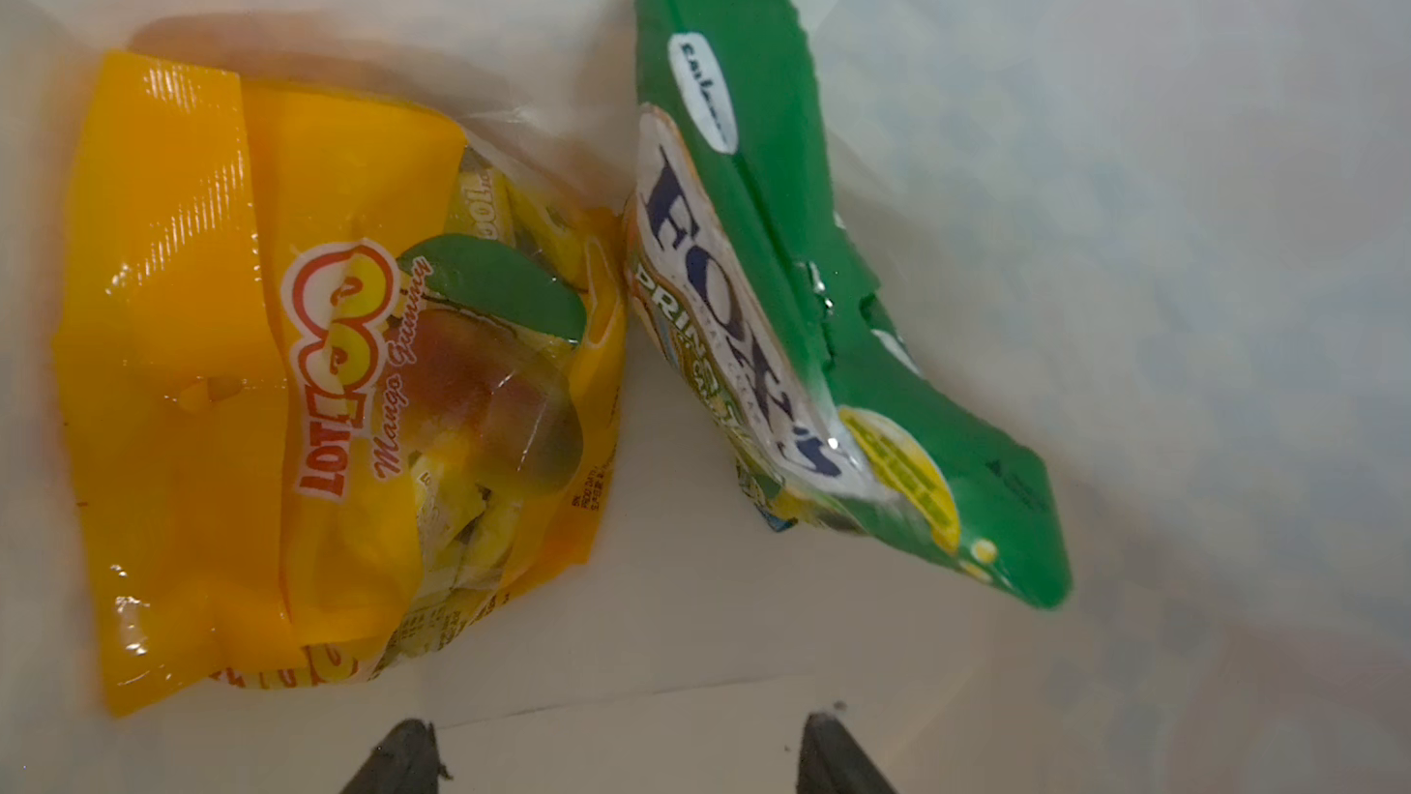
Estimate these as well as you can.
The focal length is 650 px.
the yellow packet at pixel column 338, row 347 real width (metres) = 0.153
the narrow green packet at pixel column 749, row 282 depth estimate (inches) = 4.9
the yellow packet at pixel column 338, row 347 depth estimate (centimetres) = 14.1
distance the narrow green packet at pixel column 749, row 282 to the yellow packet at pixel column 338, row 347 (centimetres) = 8.8
